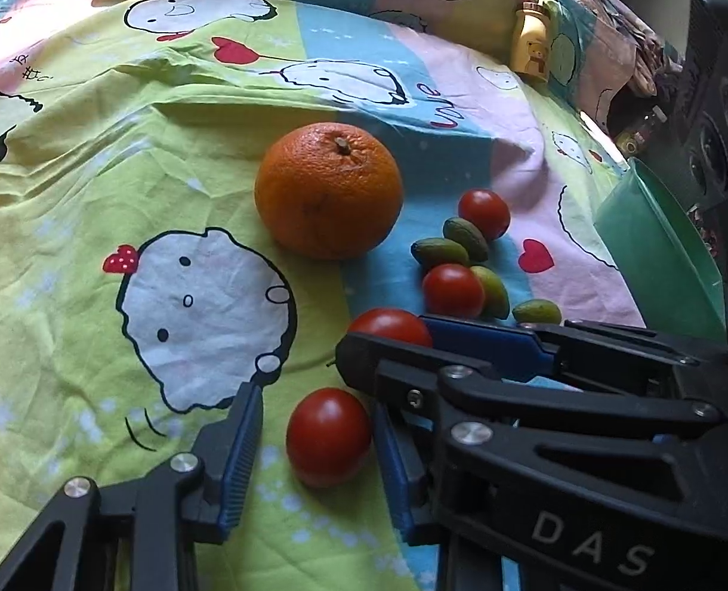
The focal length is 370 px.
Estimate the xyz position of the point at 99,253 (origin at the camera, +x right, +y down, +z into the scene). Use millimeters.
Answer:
(-91, -15, 102)

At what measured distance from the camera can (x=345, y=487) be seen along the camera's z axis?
0.12 m

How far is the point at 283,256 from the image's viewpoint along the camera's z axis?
0.16 metres

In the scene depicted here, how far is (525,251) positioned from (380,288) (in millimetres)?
111

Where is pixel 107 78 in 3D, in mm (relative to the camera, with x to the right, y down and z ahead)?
(-152, -137, 154)

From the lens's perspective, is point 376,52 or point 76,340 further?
point 376,52

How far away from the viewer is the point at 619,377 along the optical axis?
9.2cm

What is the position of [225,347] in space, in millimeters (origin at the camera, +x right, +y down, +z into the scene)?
(-49, 19, 123)

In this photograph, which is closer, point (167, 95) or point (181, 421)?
point (181, 421)

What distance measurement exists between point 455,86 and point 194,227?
0.983 ft

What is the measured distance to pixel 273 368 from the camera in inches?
5.17

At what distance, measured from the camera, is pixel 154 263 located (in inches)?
4.37

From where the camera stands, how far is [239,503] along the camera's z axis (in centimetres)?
7.4

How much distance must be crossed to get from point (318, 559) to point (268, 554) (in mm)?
17

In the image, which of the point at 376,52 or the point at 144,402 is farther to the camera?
the point at 376,52

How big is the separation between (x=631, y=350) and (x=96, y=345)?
0.540 ft

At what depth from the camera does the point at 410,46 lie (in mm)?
344

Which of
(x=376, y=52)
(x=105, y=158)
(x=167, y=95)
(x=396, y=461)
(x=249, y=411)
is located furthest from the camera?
(x=376, y=52)

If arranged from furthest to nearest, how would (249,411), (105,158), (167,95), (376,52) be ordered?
(376,52) > (167,95) > (105,158) > (249,411)

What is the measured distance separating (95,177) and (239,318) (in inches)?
3.73

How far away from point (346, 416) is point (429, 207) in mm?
150

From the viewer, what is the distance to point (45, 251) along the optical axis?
0.11m

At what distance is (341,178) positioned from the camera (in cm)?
13.3
